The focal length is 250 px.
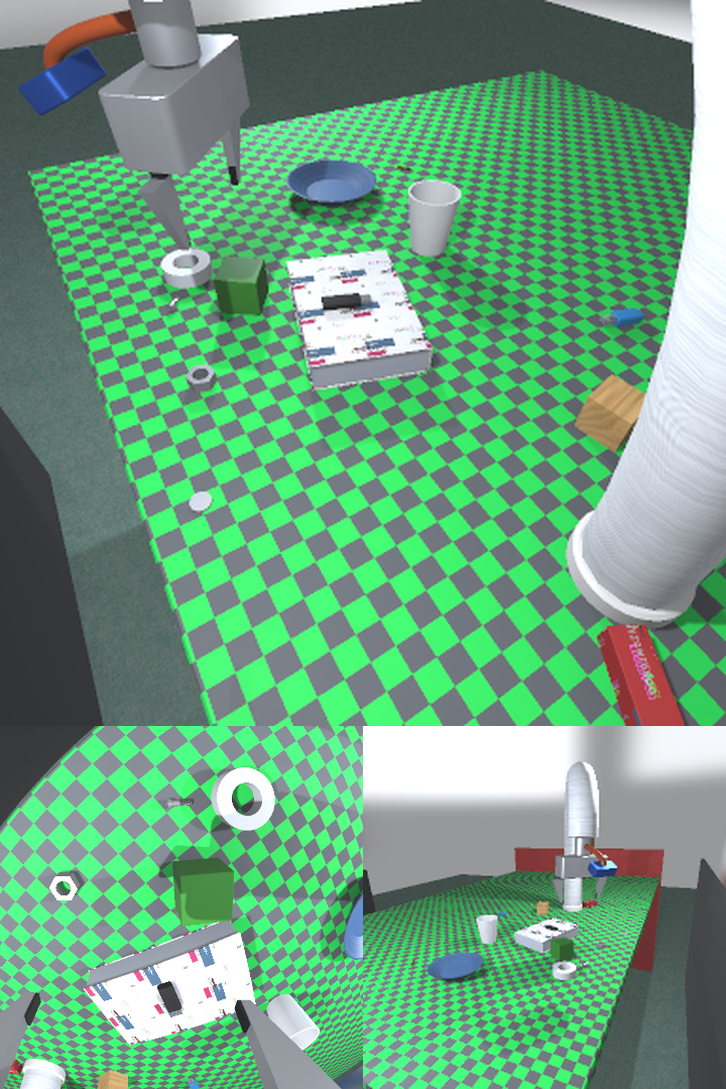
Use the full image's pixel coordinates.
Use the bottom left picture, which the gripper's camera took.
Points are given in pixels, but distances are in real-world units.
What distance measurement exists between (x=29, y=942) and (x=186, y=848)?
0.702 feet

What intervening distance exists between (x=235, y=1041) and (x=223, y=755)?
1.440 feet

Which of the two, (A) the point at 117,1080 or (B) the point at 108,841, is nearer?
(B) the point at 108,841

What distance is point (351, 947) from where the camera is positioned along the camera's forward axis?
33.8 cm

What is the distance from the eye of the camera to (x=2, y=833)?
207mm

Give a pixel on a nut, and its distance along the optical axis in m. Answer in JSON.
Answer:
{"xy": [61, 891], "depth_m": 0.240}

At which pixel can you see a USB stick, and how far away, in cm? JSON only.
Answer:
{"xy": [169, 998], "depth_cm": 27.4}

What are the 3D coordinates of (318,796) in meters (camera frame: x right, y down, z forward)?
(0.161, -0.125, 0.246)

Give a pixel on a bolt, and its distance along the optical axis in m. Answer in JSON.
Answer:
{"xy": [176, 803], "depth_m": 0.222}

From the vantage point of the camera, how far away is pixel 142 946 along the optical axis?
0.291 metres

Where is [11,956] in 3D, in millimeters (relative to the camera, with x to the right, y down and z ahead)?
(-216, 64, 270)

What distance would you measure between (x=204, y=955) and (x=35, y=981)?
0.226 meters

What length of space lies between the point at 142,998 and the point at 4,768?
65.6 centimetres

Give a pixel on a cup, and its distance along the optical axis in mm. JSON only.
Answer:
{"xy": [292, 1020], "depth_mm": 317}

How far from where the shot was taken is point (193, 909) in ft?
0.740

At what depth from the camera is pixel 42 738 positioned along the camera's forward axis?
1.683 ft

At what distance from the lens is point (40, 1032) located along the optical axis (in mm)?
338

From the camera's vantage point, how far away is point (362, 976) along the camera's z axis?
0.406 m

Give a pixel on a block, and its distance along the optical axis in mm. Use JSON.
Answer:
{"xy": [202, 891], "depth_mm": 219}

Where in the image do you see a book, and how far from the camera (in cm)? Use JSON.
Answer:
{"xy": [193, 974], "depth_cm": 27.5}

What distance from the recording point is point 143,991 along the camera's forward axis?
276mm
